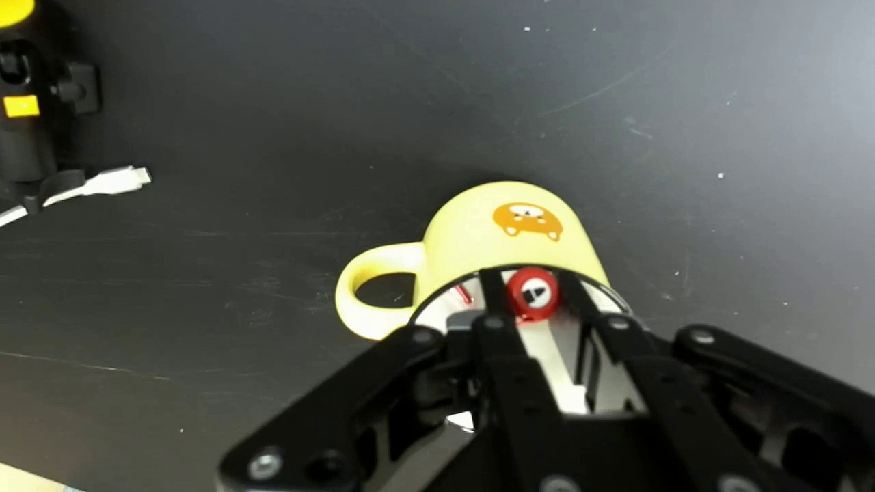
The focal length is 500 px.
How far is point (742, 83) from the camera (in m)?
0.22
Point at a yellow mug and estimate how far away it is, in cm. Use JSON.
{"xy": [506, 224], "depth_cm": 20.6}
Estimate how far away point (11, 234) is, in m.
0.28
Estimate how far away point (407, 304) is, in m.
0.30
